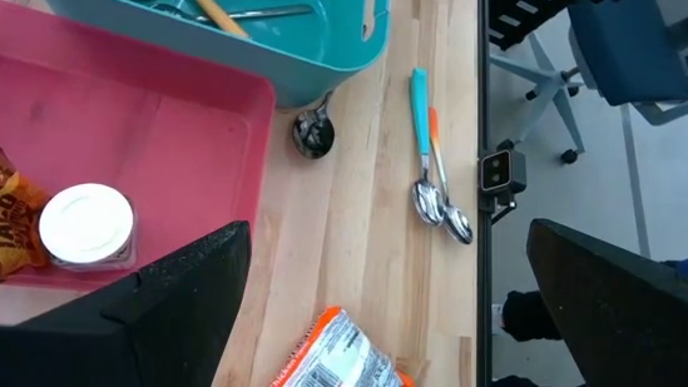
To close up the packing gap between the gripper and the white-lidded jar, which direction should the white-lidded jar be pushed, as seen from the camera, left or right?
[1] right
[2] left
1
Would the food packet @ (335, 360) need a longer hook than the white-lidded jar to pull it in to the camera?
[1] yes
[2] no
1
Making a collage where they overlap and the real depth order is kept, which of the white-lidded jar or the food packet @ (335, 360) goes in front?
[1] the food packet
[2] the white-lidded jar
2
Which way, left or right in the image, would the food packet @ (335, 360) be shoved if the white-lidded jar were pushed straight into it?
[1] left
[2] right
2
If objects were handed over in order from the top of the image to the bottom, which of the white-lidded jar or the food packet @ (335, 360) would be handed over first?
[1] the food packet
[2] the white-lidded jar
2
